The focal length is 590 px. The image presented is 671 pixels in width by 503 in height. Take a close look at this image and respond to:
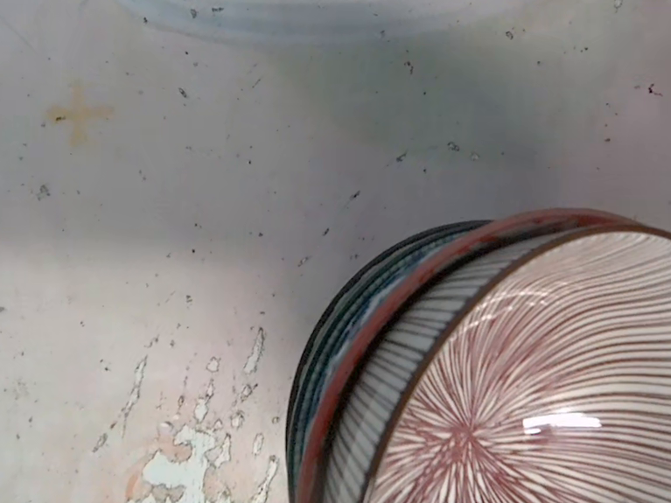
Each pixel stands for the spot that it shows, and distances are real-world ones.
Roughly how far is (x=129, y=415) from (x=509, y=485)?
138 mm

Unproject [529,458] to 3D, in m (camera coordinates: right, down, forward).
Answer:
(0.052, 0.052, 0.157)

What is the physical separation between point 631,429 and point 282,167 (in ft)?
0.470

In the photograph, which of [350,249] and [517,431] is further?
[350,249]

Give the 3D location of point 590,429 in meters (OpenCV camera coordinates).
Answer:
(0.067, 0.044, 0.154)

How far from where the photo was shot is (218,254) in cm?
22.5

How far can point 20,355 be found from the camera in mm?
219

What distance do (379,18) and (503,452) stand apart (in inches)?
6.21

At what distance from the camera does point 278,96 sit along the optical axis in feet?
0.751

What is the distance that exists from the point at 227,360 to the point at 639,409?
0.457ft

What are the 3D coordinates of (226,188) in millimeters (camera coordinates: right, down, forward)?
(-42, -22, 226)

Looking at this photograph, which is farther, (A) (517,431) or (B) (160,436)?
(B) (160,436)

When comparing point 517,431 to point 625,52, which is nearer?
point 517,431

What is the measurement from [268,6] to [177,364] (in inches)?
5.24

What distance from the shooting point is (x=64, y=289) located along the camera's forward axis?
22.1 cm

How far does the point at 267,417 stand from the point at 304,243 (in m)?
0.062

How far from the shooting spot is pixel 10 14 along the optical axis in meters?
0.225

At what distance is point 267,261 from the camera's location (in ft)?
0.741

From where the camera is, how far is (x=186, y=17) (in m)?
0.228

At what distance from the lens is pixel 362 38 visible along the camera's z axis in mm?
232

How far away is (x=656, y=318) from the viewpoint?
5.50 inches
